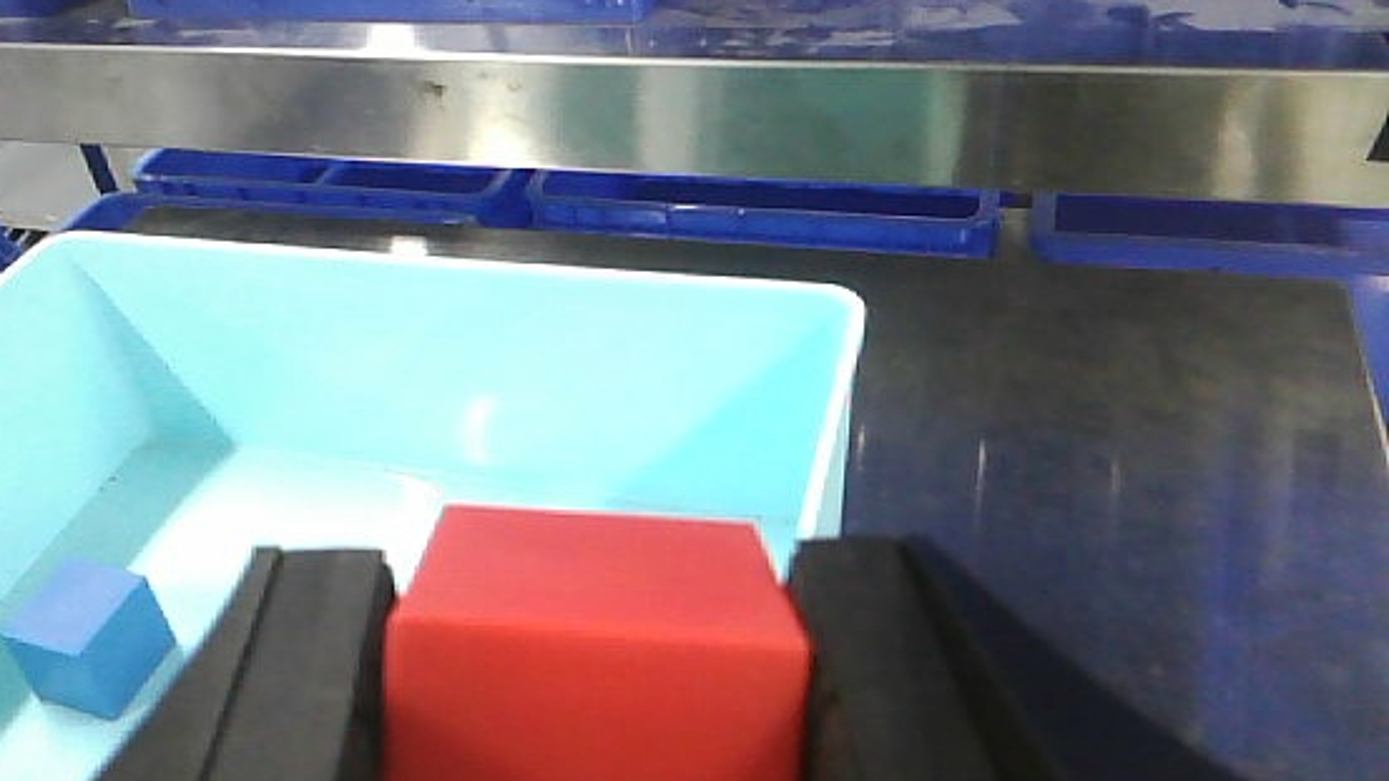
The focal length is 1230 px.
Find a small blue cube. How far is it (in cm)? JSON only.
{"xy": [86, 639], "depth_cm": 40.1}
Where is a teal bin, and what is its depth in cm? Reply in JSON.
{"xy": [538, 300], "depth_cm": 42.8}
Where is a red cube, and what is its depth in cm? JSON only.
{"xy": [599, 709], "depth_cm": 9.6}
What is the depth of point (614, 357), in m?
0.434
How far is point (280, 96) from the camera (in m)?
0.632
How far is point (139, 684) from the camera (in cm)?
42.6
